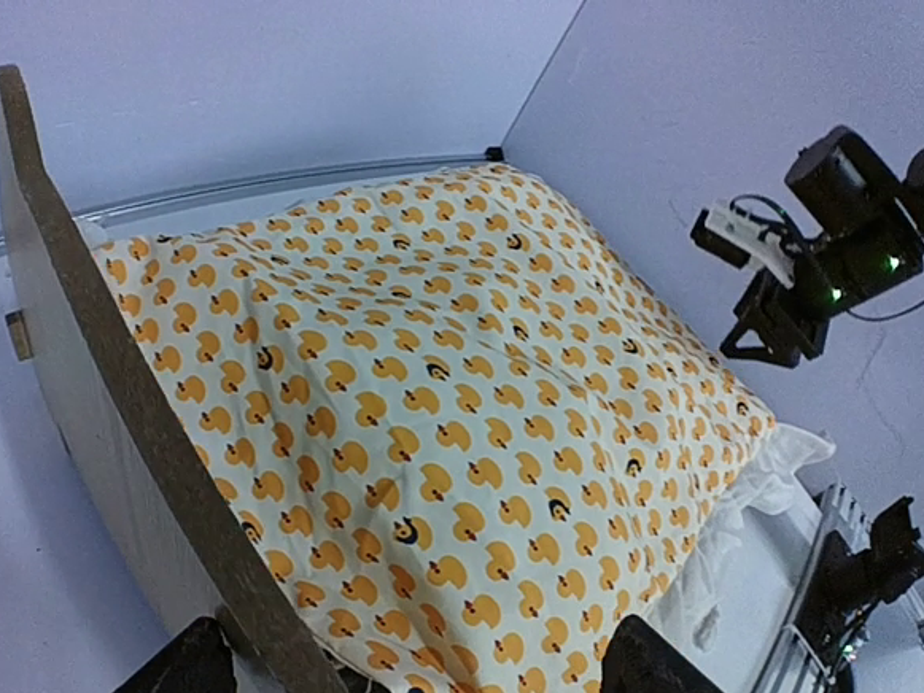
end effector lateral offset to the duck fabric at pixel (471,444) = 2 centimeters right
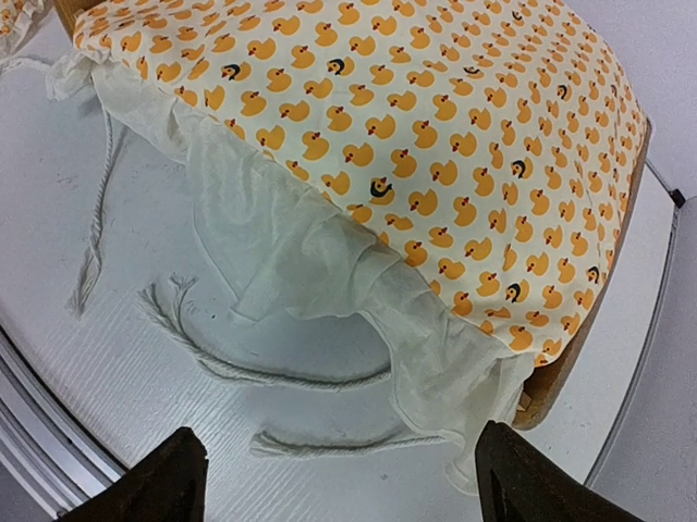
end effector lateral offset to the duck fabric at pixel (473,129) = 8 centimeters right
